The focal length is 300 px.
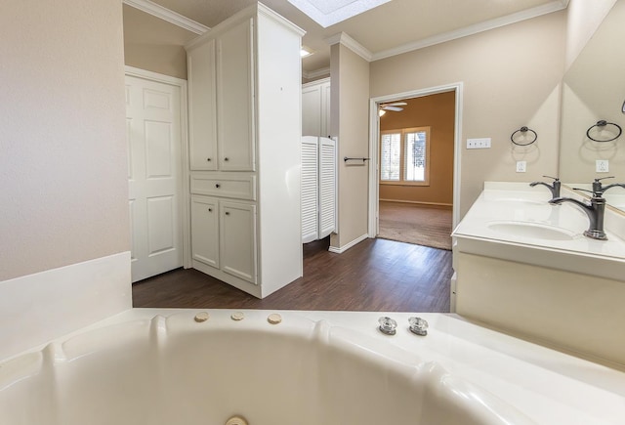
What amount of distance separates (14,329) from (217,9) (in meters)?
2.81

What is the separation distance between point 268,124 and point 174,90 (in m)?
1.18

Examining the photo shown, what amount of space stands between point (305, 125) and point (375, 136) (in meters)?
0.97

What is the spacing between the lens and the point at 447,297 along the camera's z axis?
2359 millimetres

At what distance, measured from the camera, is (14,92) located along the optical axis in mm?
883

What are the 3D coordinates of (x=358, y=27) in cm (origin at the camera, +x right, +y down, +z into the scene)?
(49, -196, 317)

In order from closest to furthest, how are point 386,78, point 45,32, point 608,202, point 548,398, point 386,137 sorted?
point 548,398 → point 45,32 → point 608,202 → point 386,78 → point 386,137

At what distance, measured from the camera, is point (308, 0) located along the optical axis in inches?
111

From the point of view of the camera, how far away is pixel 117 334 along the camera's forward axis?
103 centimetres

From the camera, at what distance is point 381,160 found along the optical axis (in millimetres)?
8508

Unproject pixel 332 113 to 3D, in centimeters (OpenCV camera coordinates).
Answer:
(23, -114, 346)

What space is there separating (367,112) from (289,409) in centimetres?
367

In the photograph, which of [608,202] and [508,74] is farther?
[508,74]

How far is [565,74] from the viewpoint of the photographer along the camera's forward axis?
2.60 meters

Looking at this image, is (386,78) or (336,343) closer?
(336,343)

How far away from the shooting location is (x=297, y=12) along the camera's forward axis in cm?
283

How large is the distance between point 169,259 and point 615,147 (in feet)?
11.0

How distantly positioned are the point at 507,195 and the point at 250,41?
2693mm

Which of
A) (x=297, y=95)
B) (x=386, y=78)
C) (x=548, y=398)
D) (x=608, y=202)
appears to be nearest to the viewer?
(x=548, y=398)

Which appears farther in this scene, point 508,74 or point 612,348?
point 508,74

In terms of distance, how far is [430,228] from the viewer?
16.1ft

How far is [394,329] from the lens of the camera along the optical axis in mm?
1032

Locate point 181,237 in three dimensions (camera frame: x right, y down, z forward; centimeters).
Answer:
(-133, 26, 303)
